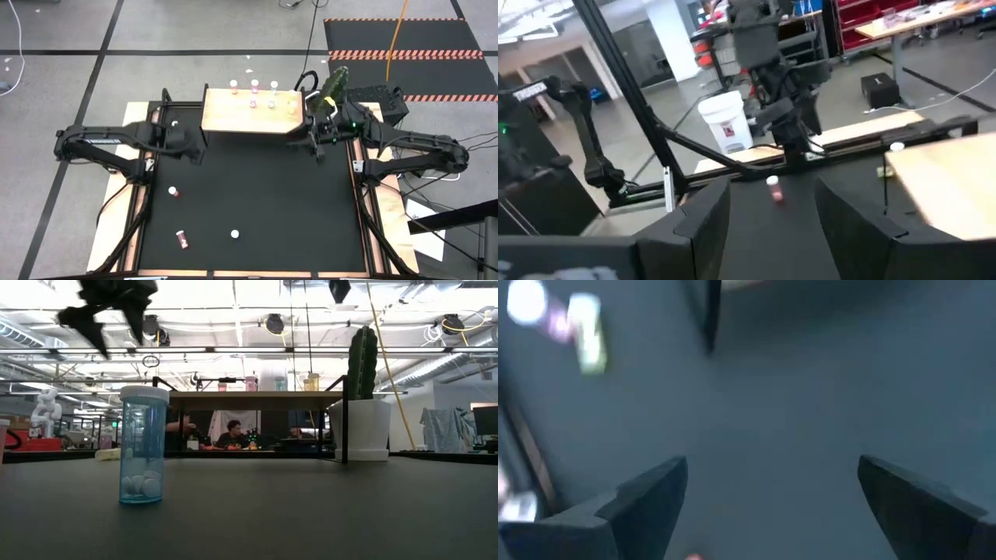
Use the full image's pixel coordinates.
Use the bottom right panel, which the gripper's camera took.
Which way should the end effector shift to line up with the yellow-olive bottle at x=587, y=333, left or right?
Left
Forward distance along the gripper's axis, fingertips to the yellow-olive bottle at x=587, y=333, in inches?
About 7.0 in
